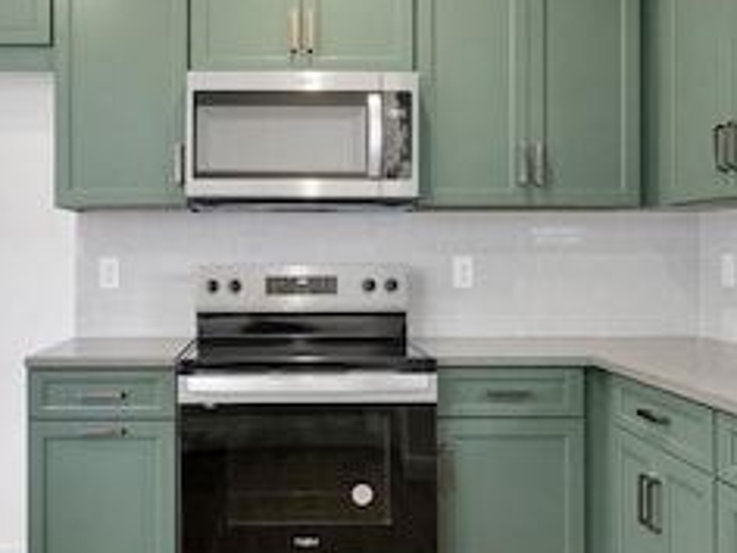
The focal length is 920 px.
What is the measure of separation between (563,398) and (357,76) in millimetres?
1214

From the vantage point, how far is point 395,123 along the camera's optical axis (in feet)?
9.89

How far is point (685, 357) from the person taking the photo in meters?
2.82

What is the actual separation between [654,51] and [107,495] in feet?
7.46

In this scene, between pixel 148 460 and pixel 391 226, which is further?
pixel 391 226

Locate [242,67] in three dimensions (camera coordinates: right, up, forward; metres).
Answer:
(-0.44, 0.71, 3.06)

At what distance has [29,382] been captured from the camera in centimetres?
274

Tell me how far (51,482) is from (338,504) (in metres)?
0.88

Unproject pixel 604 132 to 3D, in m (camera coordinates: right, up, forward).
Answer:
(0.78, 0.49, 3.19)

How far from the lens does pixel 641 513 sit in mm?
2629

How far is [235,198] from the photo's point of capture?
298cm

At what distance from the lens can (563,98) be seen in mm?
3175

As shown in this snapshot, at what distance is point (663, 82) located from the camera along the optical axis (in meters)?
3.03

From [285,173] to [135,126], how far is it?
0.54 m

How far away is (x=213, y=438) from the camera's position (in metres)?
2.73

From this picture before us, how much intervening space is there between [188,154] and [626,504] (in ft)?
5.60

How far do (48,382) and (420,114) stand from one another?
58.7 inches

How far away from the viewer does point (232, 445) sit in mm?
2743

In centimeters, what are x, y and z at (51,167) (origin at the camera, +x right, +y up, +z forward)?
(-120, 41, 335)
